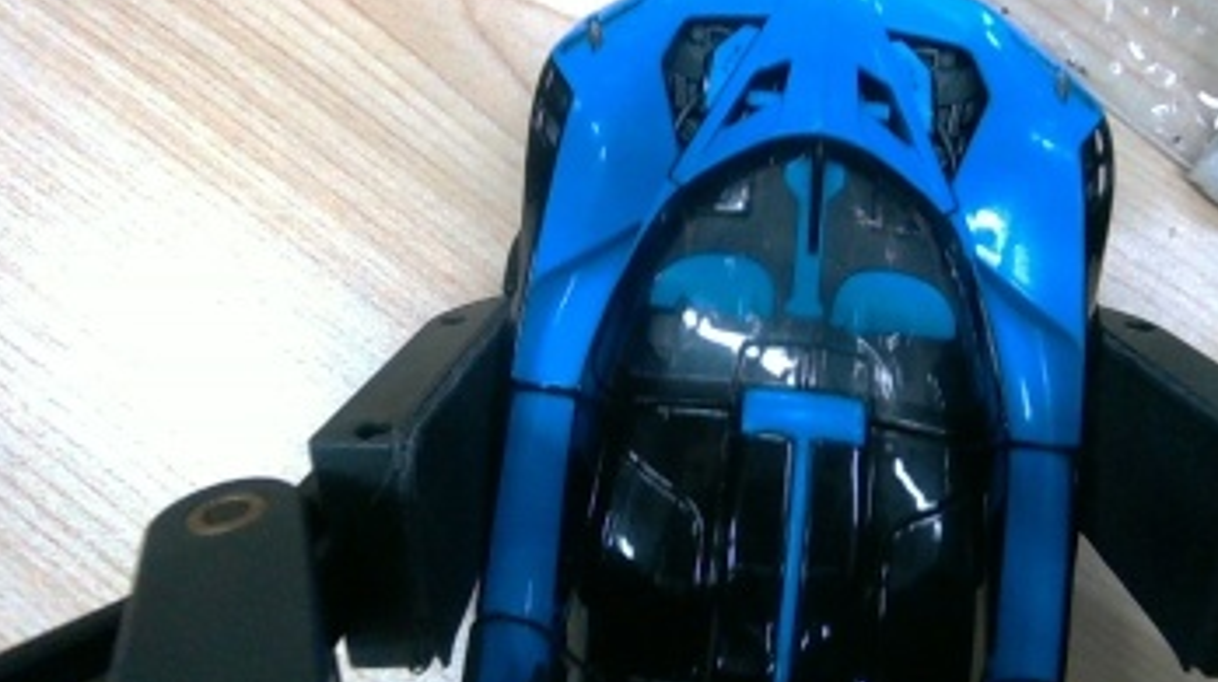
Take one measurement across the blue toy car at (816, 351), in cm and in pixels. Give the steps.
Real size ~ 5.6 cm
Edges: (514, 323), (1082, 377)
Size in pixels = sqrt((1082 - 514)**2 + (377 - 323)**2) = 571 px
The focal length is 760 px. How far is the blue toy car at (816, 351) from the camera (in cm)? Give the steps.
Depth = focal length * real size / size in pixels = 760 * 5.6 / 571 = 7.5 cm
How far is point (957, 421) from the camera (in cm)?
7.2
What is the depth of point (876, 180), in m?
0.078
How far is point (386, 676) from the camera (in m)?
0.090
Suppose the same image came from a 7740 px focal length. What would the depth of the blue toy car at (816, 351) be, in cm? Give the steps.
Depth = focal length * real size / size in pixels = 7740 * 5.6 / 571 = 75.9 cm
